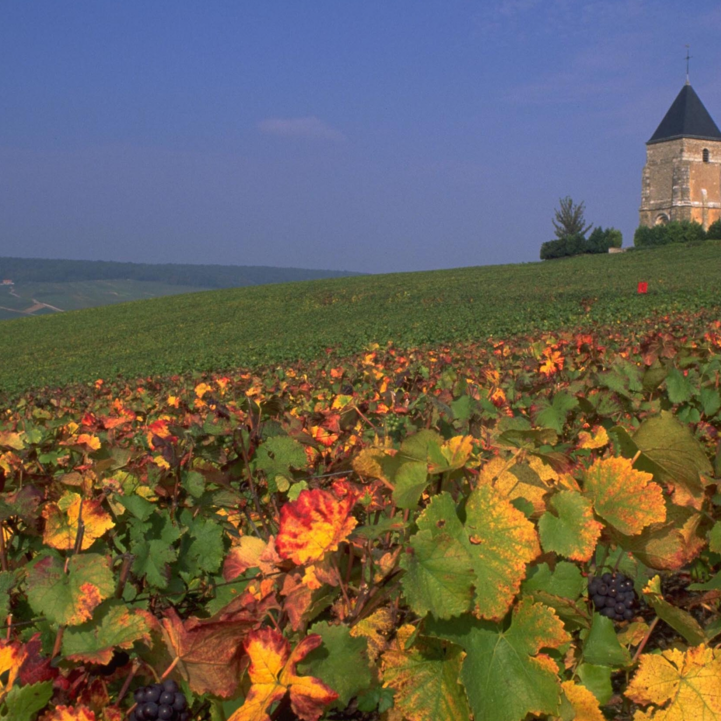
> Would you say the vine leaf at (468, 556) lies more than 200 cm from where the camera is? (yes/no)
No.
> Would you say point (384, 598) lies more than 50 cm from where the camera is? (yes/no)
Yes.
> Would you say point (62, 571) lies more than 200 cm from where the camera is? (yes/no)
No.
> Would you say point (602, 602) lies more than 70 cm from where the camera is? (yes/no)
Yes.
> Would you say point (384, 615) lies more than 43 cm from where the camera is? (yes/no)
Yes.
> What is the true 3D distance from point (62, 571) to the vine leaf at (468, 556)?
Estimated: 0.38 m.
